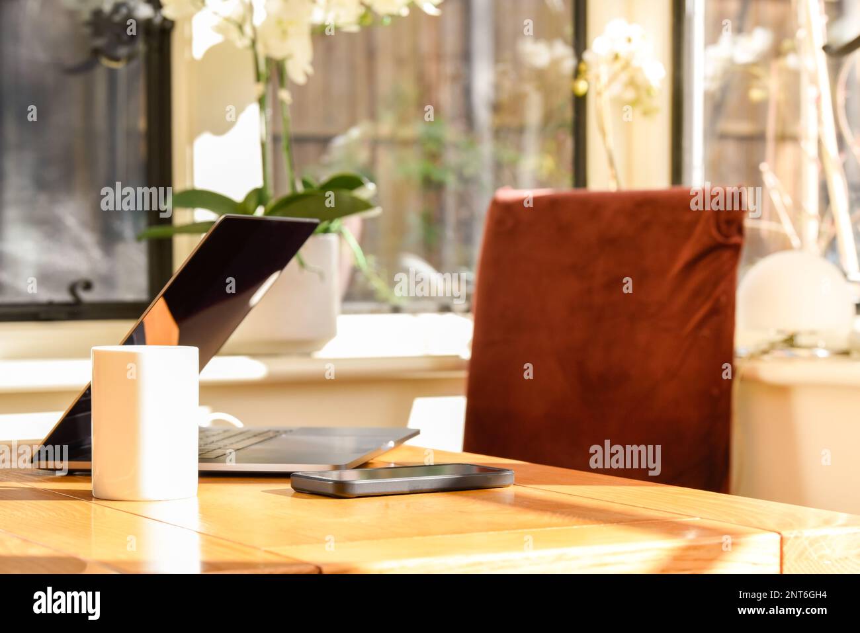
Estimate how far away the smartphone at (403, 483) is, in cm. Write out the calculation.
Edge pixels: (292, 487), (513, 472)
Real span across the line of sight ≈ 14.5 cm
Apparent span = √((513 - 292)² + (487 - 472)²) = 222 px
Focal length ≈ 2240 px
Depth = focal length × real span / apparent span = 2240 × 14.5 / 222 = 146.3 cm
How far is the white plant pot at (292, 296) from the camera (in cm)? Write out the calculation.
Edge pixels: (335, 234), (240, 355)
Real span across the line of sight ≈ 16.4 cm
Apparent span = √((335 - 240)² + (355 - 234)²) = 154 px
Depth = focal length × real span / apparent span = 2240 × 16.4 / 154 = 238.5 cm
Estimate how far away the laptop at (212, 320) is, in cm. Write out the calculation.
Edge pixels: (45, 436), (416, 434)
Real span across the line of sight ≈ 25.9 cm
Apparent span = √((416 - 45)² + (436 - 434)²) = 371 px
Depth = focal length × real span / apparent span = 2240 × 25.9 / 371 = 156.4 cm
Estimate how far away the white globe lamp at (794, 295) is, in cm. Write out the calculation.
Edge pixels: (736, 301), (853, 301)
Real span across the line of sight ≈ 11.5 cm
Apparent span = 853 - 736 = 117 px
Depth = focal length × real span / apparent span = 2240 × 11.5 / 117 = 220.2 cm
